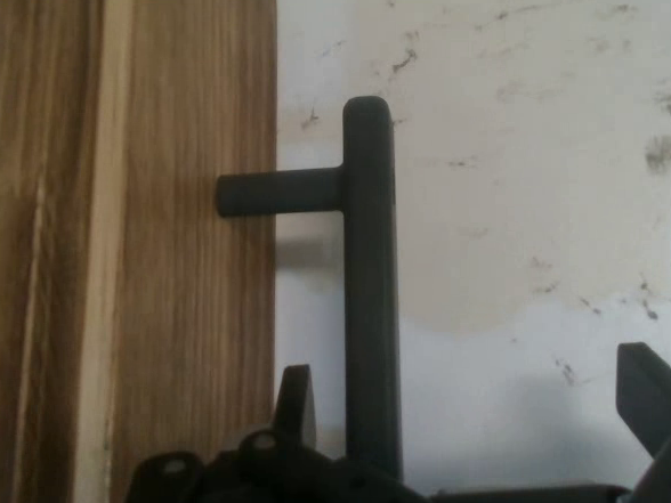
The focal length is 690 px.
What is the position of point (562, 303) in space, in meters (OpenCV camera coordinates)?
(0.081, 0.019, 0.248)

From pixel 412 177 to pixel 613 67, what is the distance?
84 mm

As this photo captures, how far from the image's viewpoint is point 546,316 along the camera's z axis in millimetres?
249

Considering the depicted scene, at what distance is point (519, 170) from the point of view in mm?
262

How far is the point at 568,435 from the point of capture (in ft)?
0.785

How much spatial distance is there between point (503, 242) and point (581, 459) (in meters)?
0.080

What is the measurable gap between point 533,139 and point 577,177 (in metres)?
0.022

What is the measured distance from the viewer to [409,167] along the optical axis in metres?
0.273

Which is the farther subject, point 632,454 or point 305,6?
point 305,6

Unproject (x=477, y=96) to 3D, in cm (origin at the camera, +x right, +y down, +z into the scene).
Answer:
(5.6, -6.1, 27.3)

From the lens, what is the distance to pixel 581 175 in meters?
0.256

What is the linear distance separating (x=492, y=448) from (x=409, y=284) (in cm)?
6.6

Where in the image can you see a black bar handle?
(370, 293)

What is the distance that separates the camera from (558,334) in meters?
0.247

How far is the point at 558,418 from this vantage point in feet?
0.791

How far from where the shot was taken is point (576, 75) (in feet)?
0.866
